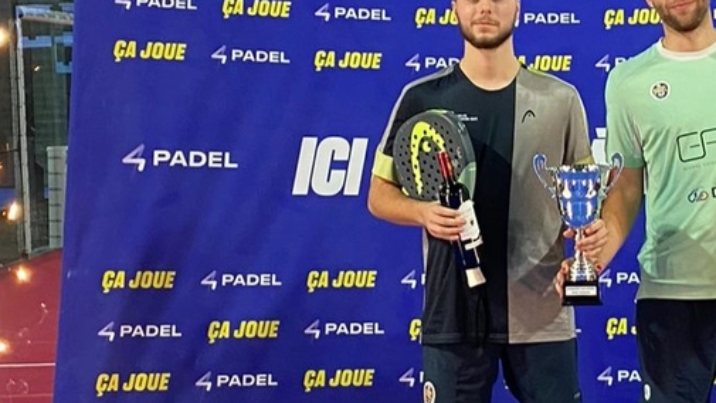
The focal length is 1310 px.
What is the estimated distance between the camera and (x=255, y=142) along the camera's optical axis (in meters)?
3.81

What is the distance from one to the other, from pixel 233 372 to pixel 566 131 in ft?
4.09

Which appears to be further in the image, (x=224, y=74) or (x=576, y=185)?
(x=224, y=74)

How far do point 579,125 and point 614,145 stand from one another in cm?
12

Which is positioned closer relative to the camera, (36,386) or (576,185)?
(576,185)

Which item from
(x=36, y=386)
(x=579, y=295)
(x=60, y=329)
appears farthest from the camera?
(x=36, y=386)

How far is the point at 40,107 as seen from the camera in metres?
6.51

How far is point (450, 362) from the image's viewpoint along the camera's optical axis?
317 centimetres

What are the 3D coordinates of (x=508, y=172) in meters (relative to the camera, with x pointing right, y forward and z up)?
(0.37, 3.20, 0.07)

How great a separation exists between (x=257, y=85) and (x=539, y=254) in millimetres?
1067

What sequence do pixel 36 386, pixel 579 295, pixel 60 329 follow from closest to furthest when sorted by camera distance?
pixel 579 295, pixel 60 329, pixel 36 386

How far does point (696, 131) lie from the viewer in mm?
3171

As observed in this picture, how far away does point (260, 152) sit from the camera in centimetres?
381

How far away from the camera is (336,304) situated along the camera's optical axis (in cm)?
384

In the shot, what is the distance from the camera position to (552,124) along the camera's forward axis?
3212 mm

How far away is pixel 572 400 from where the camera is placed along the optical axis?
124 inches

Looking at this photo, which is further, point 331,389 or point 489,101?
point 331,389

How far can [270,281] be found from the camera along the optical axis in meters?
3.82

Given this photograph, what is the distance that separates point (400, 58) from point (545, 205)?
843 mm

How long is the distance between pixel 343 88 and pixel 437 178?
0.75m

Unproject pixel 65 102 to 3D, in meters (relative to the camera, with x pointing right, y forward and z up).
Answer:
(-1.38, 6.52, 0.47)

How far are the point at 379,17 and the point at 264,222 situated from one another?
2.23 ft

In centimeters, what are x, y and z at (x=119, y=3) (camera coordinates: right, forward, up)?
(-65, 375, 55)
